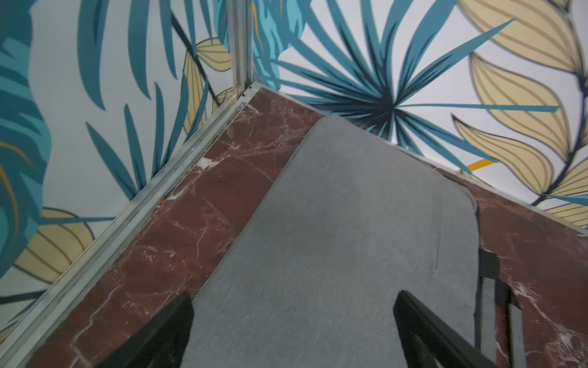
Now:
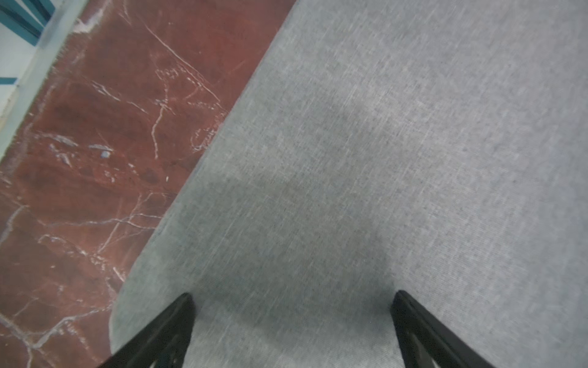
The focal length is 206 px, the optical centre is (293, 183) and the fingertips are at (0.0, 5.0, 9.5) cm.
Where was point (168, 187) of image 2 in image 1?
[201, 272]
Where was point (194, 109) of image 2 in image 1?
[219, 232]
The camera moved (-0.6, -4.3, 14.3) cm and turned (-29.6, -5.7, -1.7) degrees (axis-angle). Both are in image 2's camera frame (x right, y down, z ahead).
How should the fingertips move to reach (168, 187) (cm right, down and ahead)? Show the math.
Same point in image 1: (201, 272)
Lens distortion: small
With the camera's turn undone = (201, 272) rotated by (29.6, 5.7, 1.7) degrees = (230, 157)
Parallax in x = 230 − 168 = 62 px
Pixels from centre = 230 − 293 = -63 px
Depth = (focal length × move right − pixels from centre × move ahead) / parallax = (206 × (-0.6) − (-63) × 14.3) / 62 = (-123.6 − (-900.9)) / 62 = 777.3 / 62 = 12.5 cm
Right of the camera = (x − centre x) × depth / focal length = (168 − 293) × 12.5 / 206 = -7.6 cm
Down from the camera = (y − centre y) × depth / focal length = (187 − 183) × 12.5 / 206 = 0.2 cm
From the fingertips = (right, down, depth) − fingertips = (-7.6, 0.2, 12.5) − (0.0, 5.0, 9.5) = (-7.6, -4.8, 3.0) cm
Between the fingers? no
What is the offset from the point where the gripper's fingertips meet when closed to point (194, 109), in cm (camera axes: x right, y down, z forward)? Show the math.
Same point in image 1: (219, 232)
Lens distortion: small
With the camera's turn undone = (219, 232) rotated by (29.6, 5.7, 1.7) degrees = (241, 121)
Parallax in x = 241 − 194 = 47 px
Pixels from centre = 241 − 293 = -52 px
Depth = (focal length × move right − pixels from centre × move ahead) / parallax = (206 × (-0.6) − (-52) × 14.3) / 47 = (-123.6 − (-743.6)) / 47 = 620 / 47 = 13.2 cm
Right of the camera ≈ -6.4 cm
Down from the camera ≈ -4.4 cm
From the fingertips = (right, down, depth) − fingertips = (-6.4, -4.4, 13.2) − (0.0, 5.0, 9.5) = (-6.4, -9.4, 3.7) cm
Between the fingers? no
